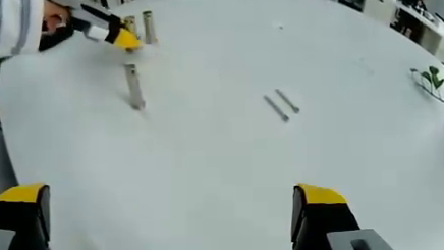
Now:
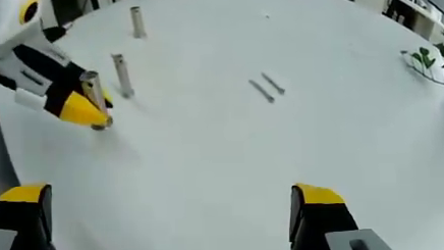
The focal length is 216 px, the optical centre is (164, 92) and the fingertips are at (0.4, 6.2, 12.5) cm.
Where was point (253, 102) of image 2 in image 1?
[265, 118]
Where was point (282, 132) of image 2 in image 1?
[294, 151]
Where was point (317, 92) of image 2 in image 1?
[328, 110]
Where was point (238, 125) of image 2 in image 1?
[250, 142]
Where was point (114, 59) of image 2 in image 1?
[126, 69]
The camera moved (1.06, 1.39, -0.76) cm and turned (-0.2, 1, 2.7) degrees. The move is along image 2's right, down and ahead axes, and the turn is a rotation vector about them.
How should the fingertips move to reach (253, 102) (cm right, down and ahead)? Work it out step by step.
In image 1: (265, 118)
Lens distortion: too large to triangulate
Depth by eye ≈ 26.3 cm
Right of the camera ≈ 11.6 cm
Down from the camera ≈ 1.3 cm
From the fingertips = (right, down, depth) − fingertips = (11.6, 1.3, 26.3) − (0.4, 6.2, 12.5) = (11.2, -4.9, 13.8) cm
Would the fingertips close on that exact spot? no
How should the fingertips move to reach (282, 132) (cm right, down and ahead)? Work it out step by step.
In image 1: (294, 151)
Lens distortion: too large to triangulate
Depth by eye ≈ 22.2 cm
Right of the camera ≈ 13.7 cm
Down from the camera ≈ 4.6 cm
From the fingertips = (right, down, depth) − fingertips = (13.7, 4.6, 22.2) − (0.4, 6.2, 12.5) = (13.3, -1.6, 9.7) cm
Would the fingertips close on that exact spot? no
